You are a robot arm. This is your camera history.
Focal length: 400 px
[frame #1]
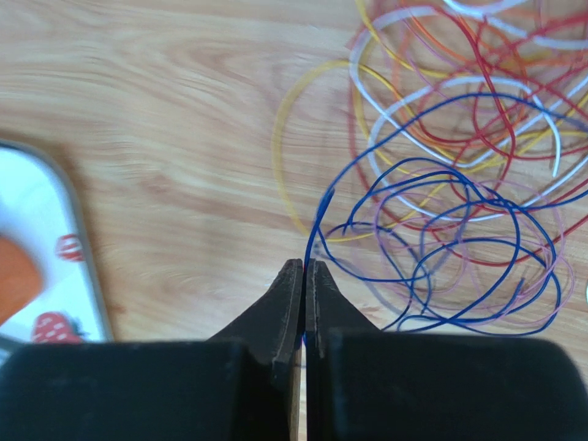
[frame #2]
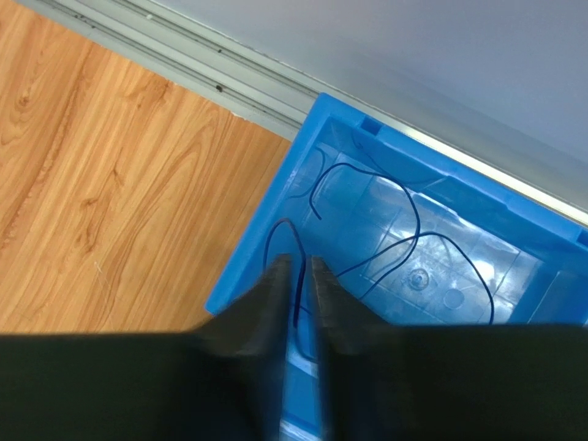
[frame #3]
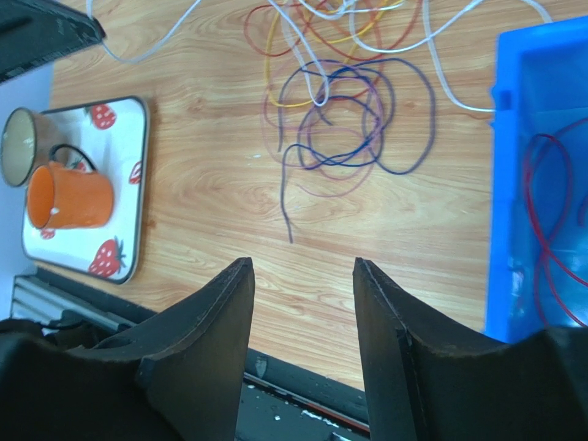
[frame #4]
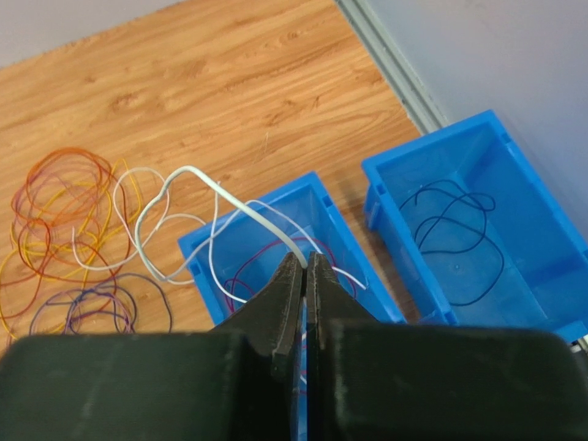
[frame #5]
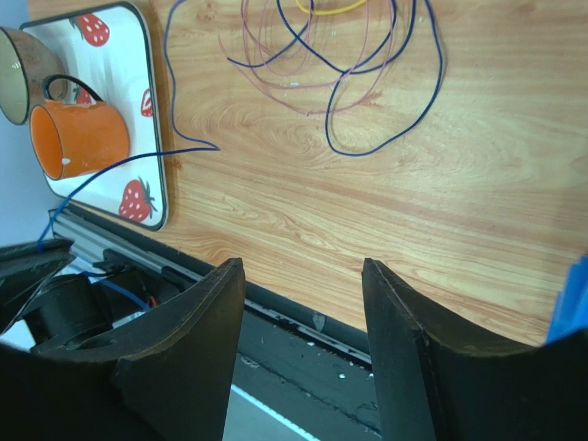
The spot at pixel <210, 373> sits ten centimetres from the camera.
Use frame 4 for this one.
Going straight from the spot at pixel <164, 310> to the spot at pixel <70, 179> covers twenty-four centimetres.
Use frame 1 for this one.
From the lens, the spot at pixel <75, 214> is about thirty-five centimetres away.
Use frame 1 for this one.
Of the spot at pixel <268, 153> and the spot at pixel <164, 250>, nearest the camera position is the spot at pixel <268, 153>.
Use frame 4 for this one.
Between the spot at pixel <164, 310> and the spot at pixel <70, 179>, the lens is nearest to the spot at pixel <164, 310>.
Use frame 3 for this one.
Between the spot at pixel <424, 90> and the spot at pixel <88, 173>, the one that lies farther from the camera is the spot at pixel <88, 173>.
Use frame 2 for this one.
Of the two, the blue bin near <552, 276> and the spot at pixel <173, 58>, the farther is the spot at pixel <173, 58>.
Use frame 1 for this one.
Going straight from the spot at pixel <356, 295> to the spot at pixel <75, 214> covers twenty-five centimetres.
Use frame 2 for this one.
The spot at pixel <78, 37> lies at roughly thirty-nine centimetres from the camera.
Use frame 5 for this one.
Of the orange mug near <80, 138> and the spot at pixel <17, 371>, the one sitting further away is the orange mug near <80, 138>.
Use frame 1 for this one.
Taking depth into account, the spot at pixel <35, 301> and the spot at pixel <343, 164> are forty centimetres apart.
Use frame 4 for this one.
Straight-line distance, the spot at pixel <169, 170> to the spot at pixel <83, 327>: twenty-two centimetres.
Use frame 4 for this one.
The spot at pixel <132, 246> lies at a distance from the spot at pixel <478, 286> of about forty-two centimetres.
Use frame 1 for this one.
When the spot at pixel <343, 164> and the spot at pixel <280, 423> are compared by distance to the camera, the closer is the spot at pixel <280, 423>.
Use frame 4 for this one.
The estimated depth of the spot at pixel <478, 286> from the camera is forty-five centimetres.
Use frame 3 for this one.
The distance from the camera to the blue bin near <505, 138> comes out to twenty centimetres.
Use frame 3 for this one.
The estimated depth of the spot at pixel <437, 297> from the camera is thirty-two centimetres.
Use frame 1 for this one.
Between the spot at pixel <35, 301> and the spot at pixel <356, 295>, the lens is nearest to the spot at pixel <356, 295>.
